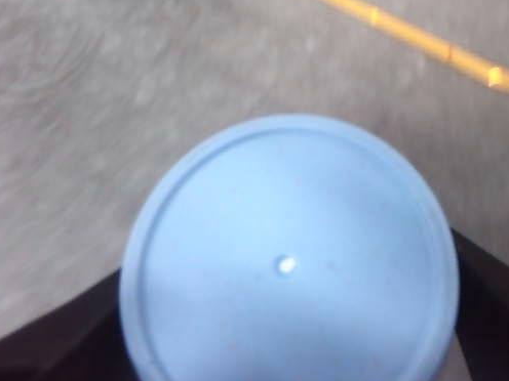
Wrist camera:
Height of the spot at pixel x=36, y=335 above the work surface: 0.122 metres.
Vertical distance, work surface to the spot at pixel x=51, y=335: 0.119 metres.
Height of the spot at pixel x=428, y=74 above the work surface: 0.000 metres.
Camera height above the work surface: 0.189 metres.
